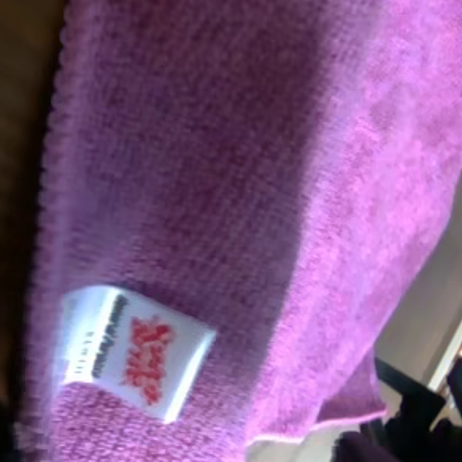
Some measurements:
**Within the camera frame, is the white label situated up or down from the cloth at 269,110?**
down

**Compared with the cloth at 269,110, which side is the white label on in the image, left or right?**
left

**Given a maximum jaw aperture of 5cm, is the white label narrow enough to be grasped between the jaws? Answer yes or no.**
yes

